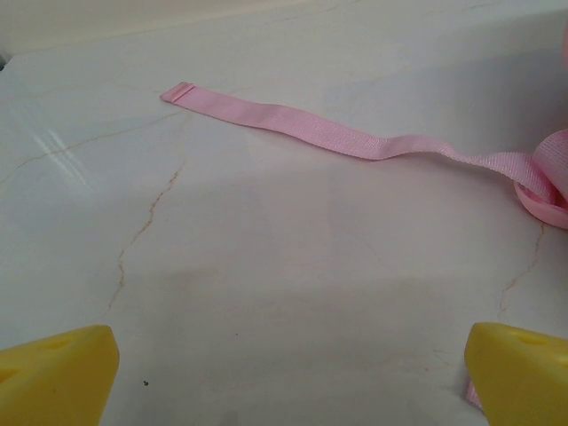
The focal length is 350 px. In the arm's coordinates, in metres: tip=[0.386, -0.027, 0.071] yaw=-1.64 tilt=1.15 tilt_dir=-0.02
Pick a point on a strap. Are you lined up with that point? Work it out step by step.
Strap: pixel (539, 175)
Going straight down, the gripper lands at: (306, 393)
Error right in the image ≈ 0.118 m
Error up in the image ≈ 0.089 m
Image right, in the arm's axes = (cos(yaw), sin(yaw)) = (cos(-1.64), sin(-1.64)) = (-0.069, -0.998)
Image up, in the arm's axes = (-sin(yaw), cos(yaw)) = (0.998, -0.069)
Move = error right * image right + error up * image up = 0.118 * (-0.069, -0.998) + 0.089 * (0.998, -0.069) = (0.081, -0.124) m
New position = tip + move = (0.386, -0.027) + (0.081, -0.124) = (0.467, -0.151) m
Distance to move = sqrt(0.081^2 + (-0.124)^2) = 0.148 m
Lined up (within 0.02 m)? 0.148 >= 0.02, so no
